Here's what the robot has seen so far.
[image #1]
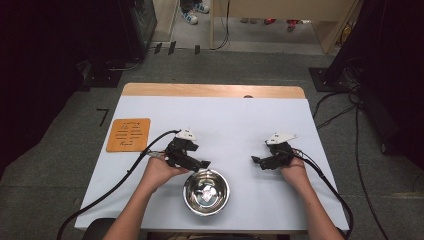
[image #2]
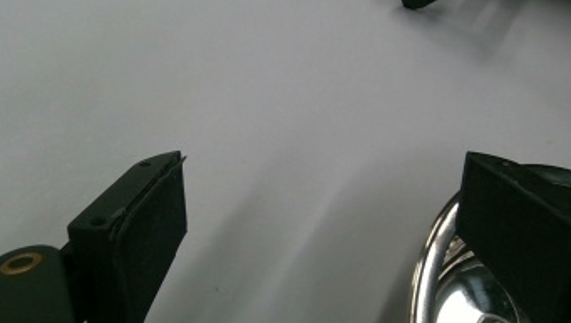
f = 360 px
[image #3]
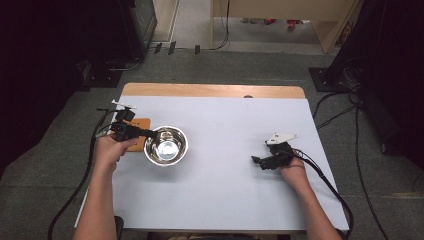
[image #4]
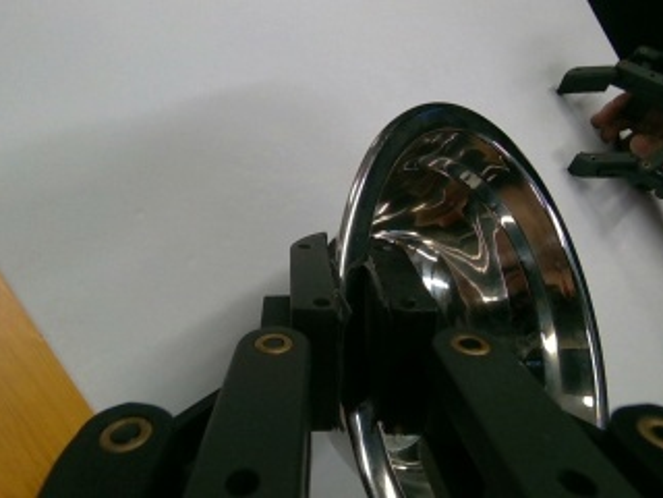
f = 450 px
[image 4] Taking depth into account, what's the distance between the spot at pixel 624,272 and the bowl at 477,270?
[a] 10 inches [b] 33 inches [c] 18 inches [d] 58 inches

a

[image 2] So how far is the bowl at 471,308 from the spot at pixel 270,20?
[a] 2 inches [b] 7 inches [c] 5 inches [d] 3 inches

b

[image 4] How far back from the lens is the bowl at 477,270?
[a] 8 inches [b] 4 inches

a

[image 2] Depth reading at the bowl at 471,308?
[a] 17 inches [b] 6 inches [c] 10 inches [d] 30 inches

b

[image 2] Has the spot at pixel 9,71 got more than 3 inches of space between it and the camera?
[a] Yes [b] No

a

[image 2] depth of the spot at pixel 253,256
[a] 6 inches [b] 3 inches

a

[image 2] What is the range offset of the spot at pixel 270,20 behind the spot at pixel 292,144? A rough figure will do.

1 inch.

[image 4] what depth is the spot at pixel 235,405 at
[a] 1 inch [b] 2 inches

b

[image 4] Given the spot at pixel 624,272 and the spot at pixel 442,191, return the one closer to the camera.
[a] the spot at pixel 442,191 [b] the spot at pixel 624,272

a

